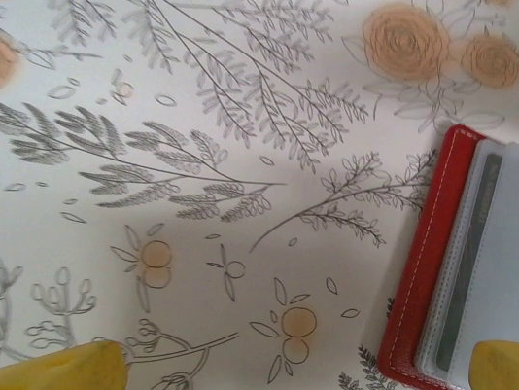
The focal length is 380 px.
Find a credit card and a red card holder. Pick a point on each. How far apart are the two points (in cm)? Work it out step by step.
Credit card: at (494, 160), depth ≈ 16.0 cm
Red card holder: at (412, 301), depth ≈ 14.4 cm
Difference in the image plane ≈ 6.9 cm
Depth difference = 16.0 - 14.4 = 1.6 cm
Straight-line distance = √(difference in the image plane² + depth difference²) = √(6.9² + 1.6²) = 7.1 cm
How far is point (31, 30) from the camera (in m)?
0.151
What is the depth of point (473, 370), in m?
0.097
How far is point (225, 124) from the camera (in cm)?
15.2
